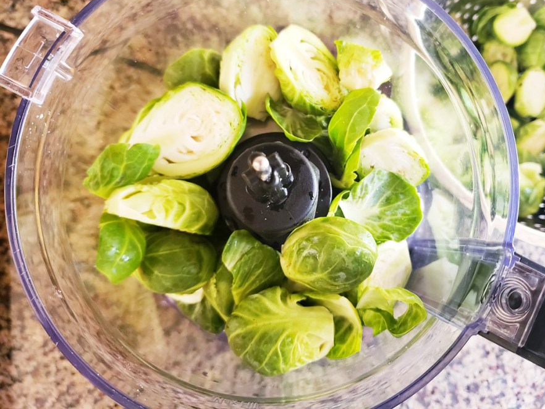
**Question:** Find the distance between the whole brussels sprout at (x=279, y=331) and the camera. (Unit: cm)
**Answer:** 26.9 cm

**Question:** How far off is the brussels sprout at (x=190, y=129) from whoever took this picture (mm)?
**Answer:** 280 mm

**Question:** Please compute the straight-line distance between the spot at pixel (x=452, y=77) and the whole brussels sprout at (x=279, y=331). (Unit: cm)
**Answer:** 12.1 cm

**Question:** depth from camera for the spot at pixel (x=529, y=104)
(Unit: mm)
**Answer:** 359 mm

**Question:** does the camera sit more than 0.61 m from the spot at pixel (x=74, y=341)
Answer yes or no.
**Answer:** no

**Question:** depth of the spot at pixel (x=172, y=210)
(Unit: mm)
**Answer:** 270 mm

